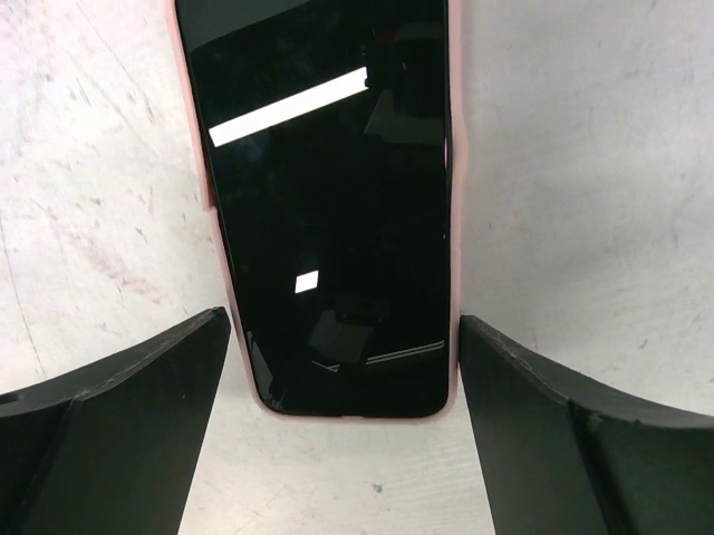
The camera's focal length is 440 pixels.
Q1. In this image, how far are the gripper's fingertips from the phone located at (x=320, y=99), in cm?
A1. 7.1cm

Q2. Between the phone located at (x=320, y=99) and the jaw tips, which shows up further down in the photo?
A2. the jaw tips

